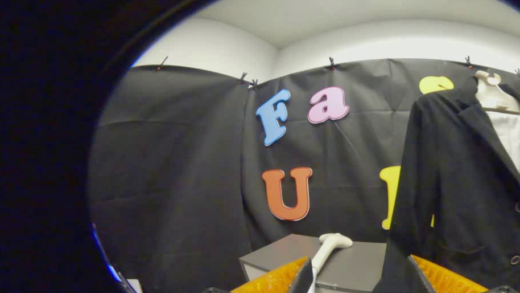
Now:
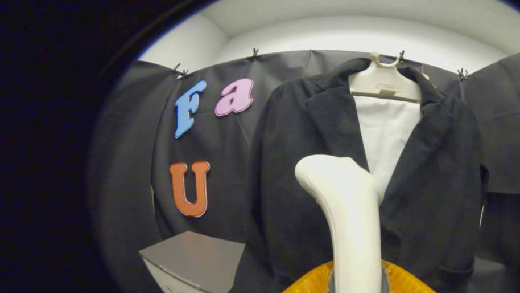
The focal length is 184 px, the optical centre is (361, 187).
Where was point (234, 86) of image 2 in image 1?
[323, 94]
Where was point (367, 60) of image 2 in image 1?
[476, 78]
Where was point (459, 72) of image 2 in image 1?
[518, 72]
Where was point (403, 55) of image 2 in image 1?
[469, 60]
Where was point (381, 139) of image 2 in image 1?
[510, 144]
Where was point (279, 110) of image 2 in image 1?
[439, 120]
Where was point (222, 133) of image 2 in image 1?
[322, 140]
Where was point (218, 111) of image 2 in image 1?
[313, 119]
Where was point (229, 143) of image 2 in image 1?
[332, 149]
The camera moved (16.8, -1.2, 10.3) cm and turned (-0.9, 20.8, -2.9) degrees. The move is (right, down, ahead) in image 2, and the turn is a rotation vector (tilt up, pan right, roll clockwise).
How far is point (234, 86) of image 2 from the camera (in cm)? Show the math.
In image 1: (323, 94)
Lens distortion: too large to triangulate
Depth by eye ≈ 59.3 cm
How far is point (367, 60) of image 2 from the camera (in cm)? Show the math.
In image 1: (476, 78)
Lens distortion: too large to triangulate
Depth by eye ≈ 28.0 cm
